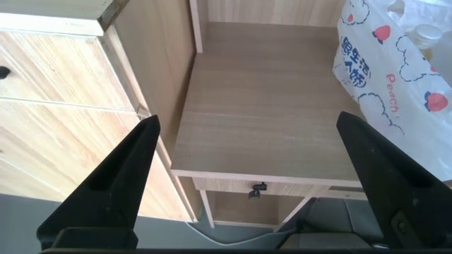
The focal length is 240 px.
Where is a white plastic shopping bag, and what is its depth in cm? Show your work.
Position in the image: (400, 92)
Endpoints: (363, 113), (432, 67)
Apparent size = sqrt((432 - 363)^2 + (113 - 67)^2) = 83 px
True size: about 12.2 cm
Distance = focal length * true size / apparent size = 240 * 12.2 / 83 = 35.3 cm
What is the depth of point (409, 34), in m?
0.37
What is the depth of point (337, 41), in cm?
61.1
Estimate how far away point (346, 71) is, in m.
0.48
